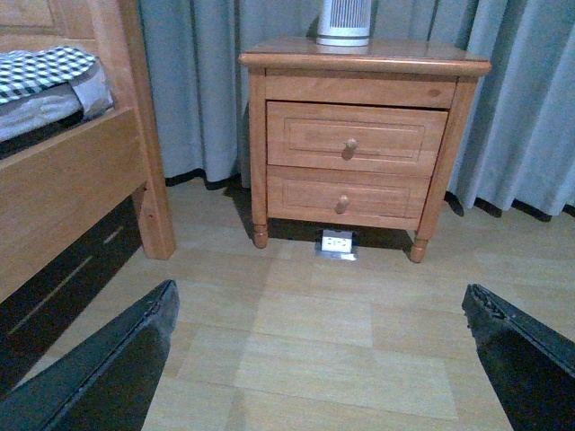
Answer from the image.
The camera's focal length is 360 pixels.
The range from the camera to the spot at pixel <242, 396> is 23.8 inches.
Between the spot at pixel <328, 362> and the spot at pixel <491, 233>, the one more in the foreground is the spot at pixel <328, 362>.
The real-world distance between the spot at pixel <491, 98> and the spot at pixel <491, 233> is approximately 14.9 inches.
Between the spot at pixel <530, 138> and the spot at pixel <89, 124>, the distance is 43.3 inches.
